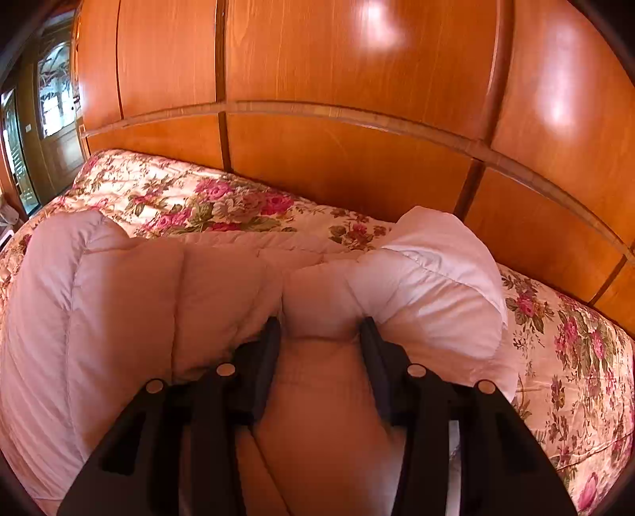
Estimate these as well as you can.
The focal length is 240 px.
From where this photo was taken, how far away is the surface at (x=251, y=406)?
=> 6.5 centimeters
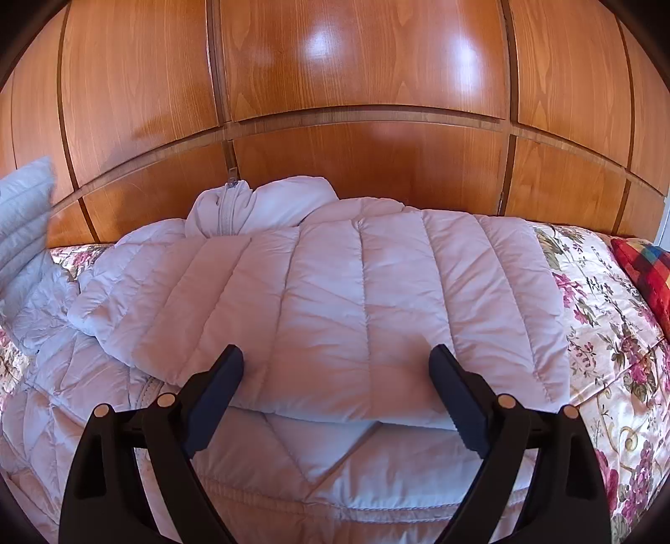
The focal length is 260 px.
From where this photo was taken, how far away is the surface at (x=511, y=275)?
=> 13.8 centimeters
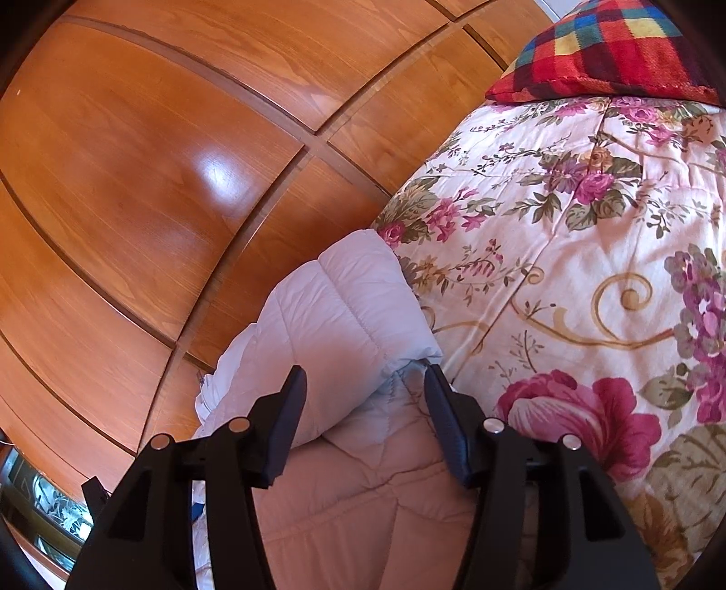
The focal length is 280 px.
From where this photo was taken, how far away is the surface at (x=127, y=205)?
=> 29.7 centimeters
